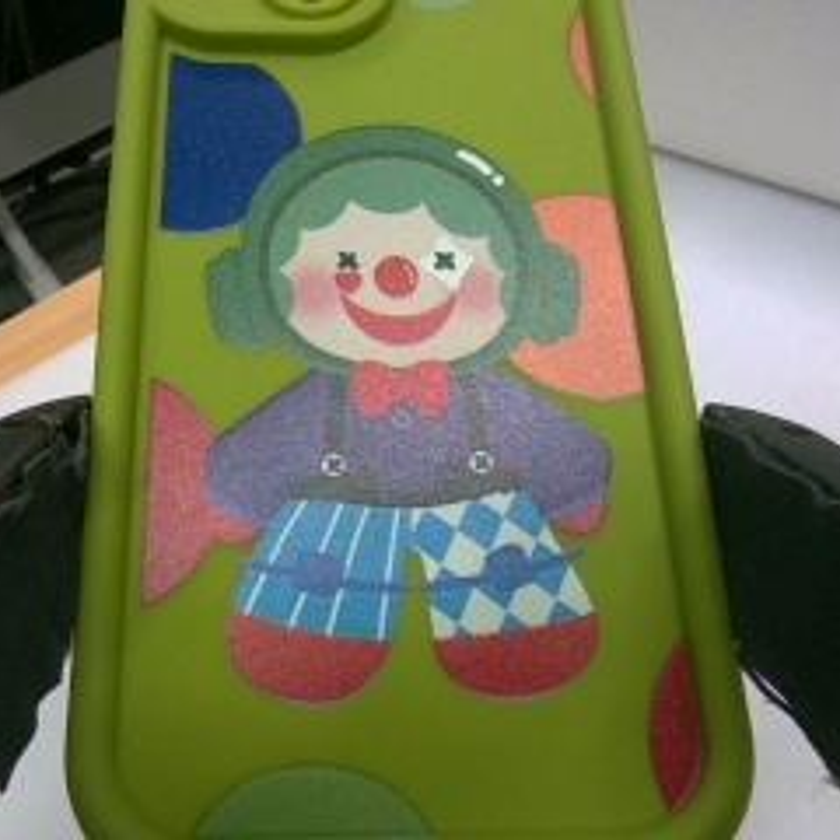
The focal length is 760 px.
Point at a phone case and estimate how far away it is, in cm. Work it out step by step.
Position in the image: (407, 649)
Edge pixels: (96, 420), (694, 420)
Size in the image = 694 - 96 = 598 px
Actual size ≈ 6.8 cm
Distance from the camera = focal length * actual size / size in the image = 760 * 6.8 / 598 = 8.6 cm
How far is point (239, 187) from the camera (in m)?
0.096
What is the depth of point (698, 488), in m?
0.086
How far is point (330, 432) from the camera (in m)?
0.086
